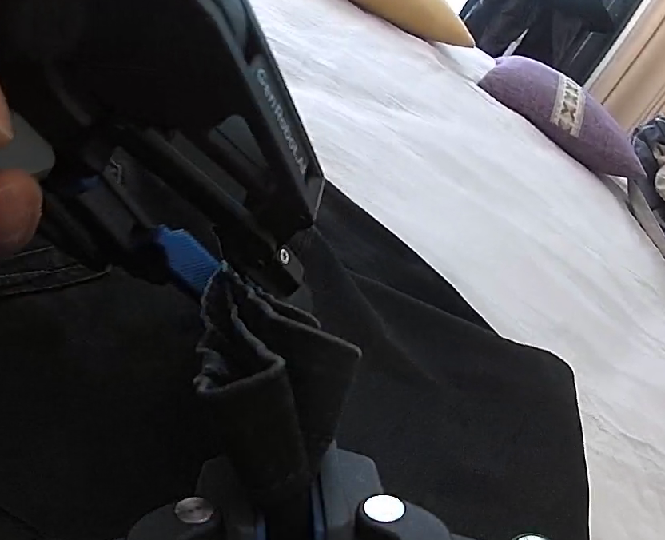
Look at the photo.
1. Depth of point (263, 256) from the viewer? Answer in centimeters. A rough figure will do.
15 cm
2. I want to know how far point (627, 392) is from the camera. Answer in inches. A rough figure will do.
18 in
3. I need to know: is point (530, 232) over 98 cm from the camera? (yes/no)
no
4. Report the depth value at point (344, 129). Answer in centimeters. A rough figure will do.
49 cm
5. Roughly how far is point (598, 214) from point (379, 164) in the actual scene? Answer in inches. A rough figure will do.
22 in
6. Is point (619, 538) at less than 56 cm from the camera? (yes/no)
yes
